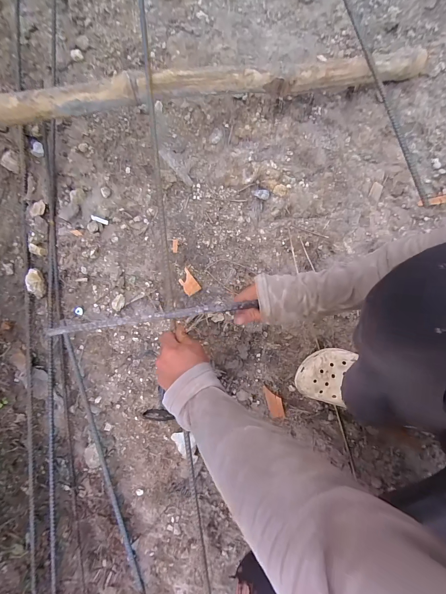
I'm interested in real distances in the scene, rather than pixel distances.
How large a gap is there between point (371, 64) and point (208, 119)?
353mm

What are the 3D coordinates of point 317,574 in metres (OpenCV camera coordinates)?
(0.069, 0.205, 0.203)

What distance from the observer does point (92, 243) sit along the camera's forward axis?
58.0 cm

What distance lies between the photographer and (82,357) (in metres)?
0.581

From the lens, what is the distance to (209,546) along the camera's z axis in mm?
532

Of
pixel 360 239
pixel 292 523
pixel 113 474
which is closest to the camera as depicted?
pixel 292 523

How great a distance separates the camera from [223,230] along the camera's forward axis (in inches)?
23.71

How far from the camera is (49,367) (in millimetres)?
581

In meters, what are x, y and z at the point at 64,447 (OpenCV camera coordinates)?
(-0.322, 0.307, 0.561)

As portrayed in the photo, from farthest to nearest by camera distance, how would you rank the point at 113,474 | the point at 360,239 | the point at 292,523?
the point at 360,239 → the point at 113,474 → the point at 292,523

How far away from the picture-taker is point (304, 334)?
58.2 cm

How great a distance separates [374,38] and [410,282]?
0.774 meters

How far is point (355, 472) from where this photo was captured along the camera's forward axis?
558mm

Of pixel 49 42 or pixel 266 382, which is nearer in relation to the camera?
pixel 266 382

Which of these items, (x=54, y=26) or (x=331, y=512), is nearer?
(x=331, y=512)

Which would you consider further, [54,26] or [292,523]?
[54,26]

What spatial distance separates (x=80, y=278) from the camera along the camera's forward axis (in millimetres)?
581

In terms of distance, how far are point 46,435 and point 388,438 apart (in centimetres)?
70.0

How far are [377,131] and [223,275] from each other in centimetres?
48.7

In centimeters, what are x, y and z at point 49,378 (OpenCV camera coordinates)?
(-36.5, 17.1, 57.9)

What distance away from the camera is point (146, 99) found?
51.3 cm

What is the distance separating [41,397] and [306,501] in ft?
1.813

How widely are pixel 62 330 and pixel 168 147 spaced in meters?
0.454
